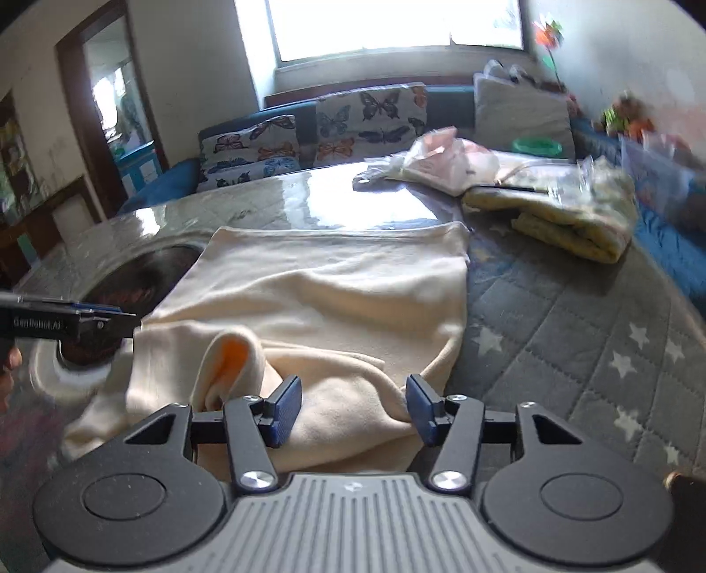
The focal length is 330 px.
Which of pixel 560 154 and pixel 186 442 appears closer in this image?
pixel 186 442

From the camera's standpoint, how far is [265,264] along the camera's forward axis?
0.319 meters

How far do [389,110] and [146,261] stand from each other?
1.589 m

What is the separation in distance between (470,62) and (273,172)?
5.866 feet

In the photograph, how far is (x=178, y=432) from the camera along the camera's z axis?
0.226 ft

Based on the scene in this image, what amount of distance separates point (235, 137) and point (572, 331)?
1.958 metres

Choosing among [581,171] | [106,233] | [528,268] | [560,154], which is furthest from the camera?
[560,154]

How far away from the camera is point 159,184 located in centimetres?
142.4

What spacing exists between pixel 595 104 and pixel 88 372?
241.9 cm

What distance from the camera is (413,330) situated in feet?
0.648

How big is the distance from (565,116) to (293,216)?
189.2cm

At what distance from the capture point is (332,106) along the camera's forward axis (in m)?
1.571

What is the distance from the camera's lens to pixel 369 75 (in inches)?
79.84

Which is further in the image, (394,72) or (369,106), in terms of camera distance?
(394,72)

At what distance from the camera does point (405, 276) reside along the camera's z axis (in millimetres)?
221

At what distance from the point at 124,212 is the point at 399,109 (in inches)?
60.39

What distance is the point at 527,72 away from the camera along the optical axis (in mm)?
1853

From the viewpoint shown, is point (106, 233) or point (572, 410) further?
point (106, 233)

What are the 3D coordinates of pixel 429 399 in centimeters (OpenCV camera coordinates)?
(2.4, 3.0, 10.0)

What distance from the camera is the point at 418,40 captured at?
196.2cm

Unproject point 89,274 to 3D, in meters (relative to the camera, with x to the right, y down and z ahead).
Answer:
(-0.448, -0.051, 0.421)

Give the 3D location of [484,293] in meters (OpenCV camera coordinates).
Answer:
(0.102, -0.009, 0.243)

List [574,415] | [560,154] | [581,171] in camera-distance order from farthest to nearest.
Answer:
[560,154] → [581,171] → [574,415]
